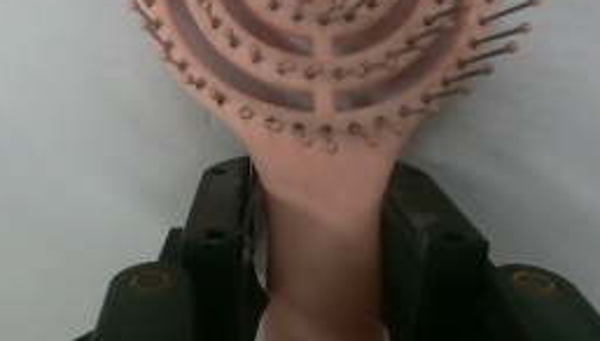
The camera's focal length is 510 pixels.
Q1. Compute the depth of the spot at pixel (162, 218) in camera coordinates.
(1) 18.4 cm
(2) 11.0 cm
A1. (2)

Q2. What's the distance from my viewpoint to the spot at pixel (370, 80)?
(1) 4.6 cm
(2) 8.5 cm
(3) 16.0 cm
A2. (2)

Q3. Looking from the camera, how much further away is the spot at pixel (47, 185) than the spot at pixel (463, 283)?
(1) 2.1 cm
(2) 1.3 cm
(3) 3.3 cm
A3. (3)

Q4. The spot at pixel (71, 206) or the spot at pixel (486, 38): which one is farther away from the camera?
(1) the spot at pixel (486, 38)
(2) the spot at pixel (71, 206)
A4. (2)

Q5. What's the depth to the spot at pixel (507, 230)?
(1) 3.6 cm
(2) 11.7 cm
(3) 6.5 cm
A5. (2)

